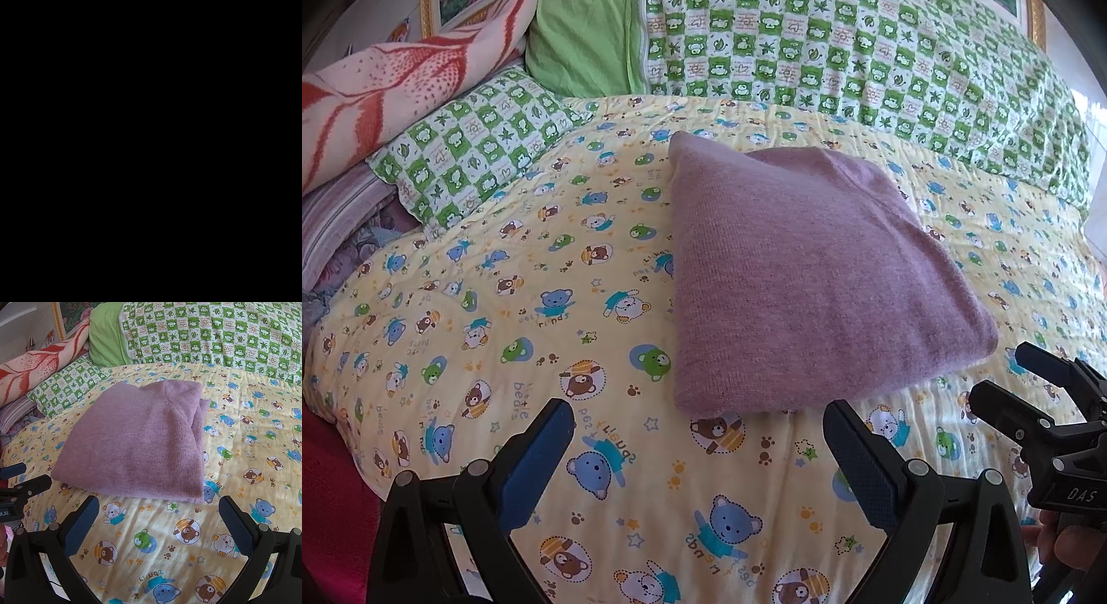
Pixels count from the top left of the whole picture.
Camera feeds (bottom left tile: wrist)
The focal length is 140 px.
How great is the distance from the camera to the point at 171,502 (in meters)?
0.173

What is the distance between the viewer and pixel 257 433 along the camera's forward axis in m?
0.223

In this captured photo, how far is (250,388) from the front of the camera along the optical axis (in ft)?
0.975

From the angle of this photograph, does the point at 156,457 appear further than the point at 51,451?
No

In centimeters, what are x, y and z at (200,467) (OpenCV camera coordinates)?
(5.0, 1.5, 14.0)

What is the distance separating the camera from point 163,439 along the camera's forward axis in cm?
17.8

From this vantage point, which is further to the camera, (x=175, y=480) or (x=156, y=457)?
(x=156, y=457)

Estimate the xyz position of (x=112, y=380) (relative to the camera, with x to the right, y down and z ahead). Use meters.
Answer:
(-0.158, -0.296, 0.519)

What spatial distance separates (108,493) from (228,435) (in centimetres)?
22.5

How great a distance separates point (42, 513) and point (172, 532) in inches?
7.86

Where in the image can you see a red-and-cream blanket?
(32, 369)

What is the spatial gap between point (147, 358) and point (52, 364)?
0.425m

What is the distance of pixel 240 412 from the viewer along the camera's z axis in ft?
0.892

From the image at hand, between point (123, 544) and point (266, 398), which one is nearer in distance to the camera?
point (123, 544)

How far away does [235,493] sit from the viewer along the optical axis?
0.157 meters

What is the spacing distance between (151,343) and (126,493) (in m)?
0.557

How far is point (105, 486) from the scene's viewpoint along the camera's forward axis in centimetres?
16.8

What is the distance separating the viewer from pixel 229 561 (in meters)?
0.099
